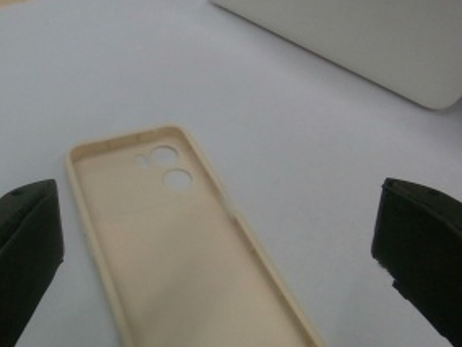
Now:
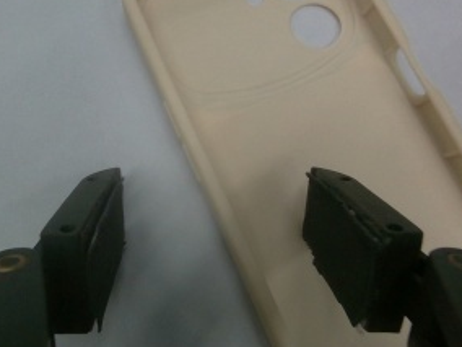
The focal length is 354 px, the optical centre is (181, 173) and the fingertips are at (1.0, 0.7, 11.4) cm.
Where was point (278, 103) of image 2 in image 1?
[151, 220]
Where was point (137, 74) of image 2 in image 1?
[66, 202]
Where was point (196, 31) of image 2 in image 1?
[105, 180]
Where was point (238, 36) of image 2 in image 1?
[131, 184]
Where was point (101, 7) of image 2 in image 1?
[51, 166]
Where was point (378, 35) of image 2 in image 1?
[213, 185]
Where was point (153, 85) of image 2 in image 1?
[75, 209]
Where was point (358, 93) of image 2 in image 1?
[199, 216]
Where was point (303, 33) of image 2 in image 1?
[170, 183]
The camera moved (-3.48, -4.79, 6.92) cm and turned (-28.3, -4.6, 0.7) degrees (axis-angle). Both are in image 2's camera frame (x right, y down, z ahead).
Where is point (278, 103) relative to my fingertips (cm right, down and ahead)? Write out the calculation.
Same point in image 1: (151, 220)
Lens distortion: small
With the camera's turn undone = (151, 220) rotated by (28.3, 4.6, -0.7) degrees = (179, 39)
Shift in x = 179 − 278 = -99 px
Pixels from centre = 179 − 181 = -2 px
Depth = (focal length × move right − pixels from centre × move ahead) / shift = (354 × (-3.48) − (-2) × 6.92) / (-99) = (-1231.92 − (-13.84)) / (-99) = -1218.08 / (-99) = 12.3 cm
Right of the camera = (x − centre x) × depth / focal length = (278 − 181) × 12.3 / 354 = 3.4 cm
Down from the camera = (y − centre y) × depth / focal length = (103 − 173) × 12.3 / 354 = -2.4 cm
From the fingertips = (right, down, depth) − fingertips = (3.4, -2.4, 12.3) − (1.0, 0.7, 11.4) = (2.4, -3.1, 0.9) cm
If I closed now, would that point be between the fingertips? no
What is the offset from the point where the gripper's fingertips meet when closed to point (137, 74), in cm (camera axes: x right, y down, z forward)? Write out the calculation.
Same point in image 1: (66, 202)
Lens distortion: small
With the camera's turn undone = (66, 202) rotated by (28.3, 4.6, -0.7) degrees = (88, 21)
Shift in y = 21 − 74 = -53 px
Pixels from centre = 21 − 173 = -152 px
Depth = (focal length × move down − pixels from centre × move ahead) / shift = (354 × (-4.79) − (-152) × 6.92) / (-53) = (-1695.66 − (-1051.84)) / (-53) = -643.82 / (-53) = 12.1 cm
Right of the camera = (x − centre x) × depth / focal length = (137 − 181) × 12.1 / 354 = -1.5 cm
Down from the camera = (y − centre y) × depth / focal length = (74 − 173) × 12.1 / 354 = -3.4 cm
From the fingertips = (right, down, depth) − fingertips = (-1.5, -3.4, 12.1) − (1.0, 0.7, 11.4) = (-2.5, -4.1, 0.7) cm
If I closed now, would that point be between the fingertips? no
